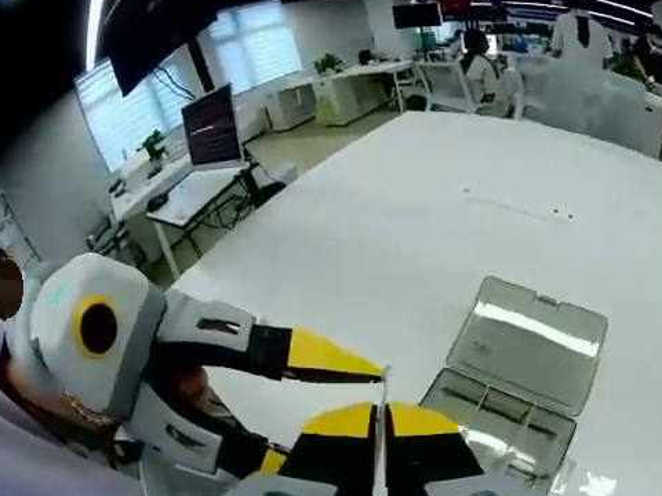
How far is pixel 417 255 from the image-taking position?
1.553 feet

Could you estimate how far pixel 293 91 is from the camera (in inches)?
165.58

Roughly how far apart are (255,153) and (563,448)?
4453mm

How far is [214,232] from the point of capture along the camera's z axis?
2.506m

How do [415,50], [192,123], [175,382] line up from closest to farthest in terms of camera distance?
[175,382], [192,123], [415,50]

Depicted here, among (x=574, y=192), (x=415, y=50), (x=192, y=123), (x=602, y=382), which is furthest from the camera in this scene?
(x=415, y=50)

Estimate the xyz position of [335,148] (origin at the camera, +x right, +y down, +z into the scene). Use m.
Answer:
(0.034, -1.138, 3.177)

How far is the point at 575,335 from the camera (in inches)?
8.58

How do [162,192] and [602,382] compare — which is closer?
[602,382]

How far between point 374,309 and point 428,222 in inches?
8.60

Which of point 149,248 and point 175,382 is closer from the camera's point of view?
point 175,382

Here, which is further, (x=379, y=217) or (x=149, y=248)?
(x=149, y=248)

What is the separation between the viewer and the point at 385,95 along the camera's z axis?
13.464 ft

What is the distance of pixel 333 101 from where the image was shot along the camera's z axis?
3601 mm

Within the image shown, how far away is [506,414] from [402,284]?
0.812ft

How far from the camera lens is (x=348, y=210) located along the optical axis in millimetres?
646

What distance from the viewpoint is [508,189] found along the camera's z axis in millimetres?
542

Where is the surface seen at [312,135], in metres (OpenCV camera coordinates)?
(-0.292, -1.585, 3.894)

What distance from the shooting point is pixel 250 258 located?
0.619 m

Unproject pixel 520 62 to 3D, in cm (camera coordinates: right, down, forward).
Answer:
(103.0, -112.2, 116.1)

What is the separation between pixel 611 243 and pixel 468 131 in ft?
2.074

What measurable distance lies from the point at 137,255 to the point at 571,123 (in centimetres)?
388.9

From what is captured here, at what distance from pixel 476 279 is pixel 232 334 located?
14.54 inches
